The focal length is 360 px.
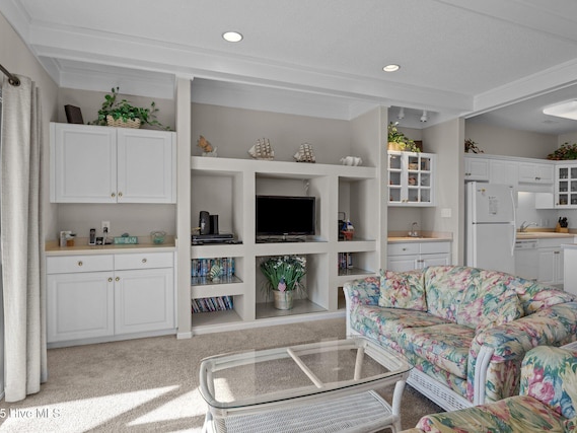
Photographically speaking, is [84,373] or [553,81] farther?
[553,81]

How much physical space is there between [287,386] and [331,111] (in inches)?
151

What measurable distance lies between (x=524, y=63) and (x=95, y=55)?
12.9 ft

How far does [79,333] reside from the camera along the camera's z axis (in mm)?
3191

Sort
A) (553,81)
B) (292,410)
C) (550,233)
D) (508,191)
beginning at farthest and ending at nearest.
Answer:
1. (550,233)
2. (508,191)
3. (553,81)
4. (292,410)

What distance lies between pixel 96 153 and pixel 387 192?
10.4ft

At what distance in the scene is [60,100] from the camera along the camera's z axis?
365 centimetres

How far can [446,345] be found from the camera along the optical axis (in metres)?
2.06

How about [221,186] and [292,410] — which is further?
[221,186]

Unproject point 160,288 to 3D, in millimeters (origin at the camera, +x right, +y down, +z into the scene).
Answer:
(-1218, 686, 3430)

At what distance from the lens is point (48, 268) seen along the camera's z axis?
3100 millimetres

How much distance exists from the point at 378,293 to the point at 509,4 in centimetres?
223

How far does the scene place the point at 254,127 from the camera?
442 cm

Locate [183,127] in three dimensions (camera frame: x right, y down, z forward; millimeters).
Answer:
(-1020, -865, 3480)

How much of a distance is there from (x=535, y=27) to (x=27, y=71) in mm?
3787

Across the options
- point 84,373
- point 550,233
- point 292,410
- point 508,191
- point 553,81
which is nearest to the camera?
point 292,410

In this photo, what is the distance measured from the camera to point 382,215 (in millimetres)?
4306

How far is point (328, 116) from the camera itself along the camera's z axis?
4767 millimetres

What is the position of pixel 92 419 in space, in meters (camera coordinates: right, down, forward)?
(-1.13, 1.17, 2.08)

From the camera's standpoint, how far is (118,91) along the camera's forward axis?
3.83 m

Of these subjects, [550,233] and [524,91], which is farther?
[550,233]

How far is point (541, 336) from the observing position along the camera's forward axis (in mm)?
1828

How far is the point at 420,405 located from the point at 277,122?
344 centimetres
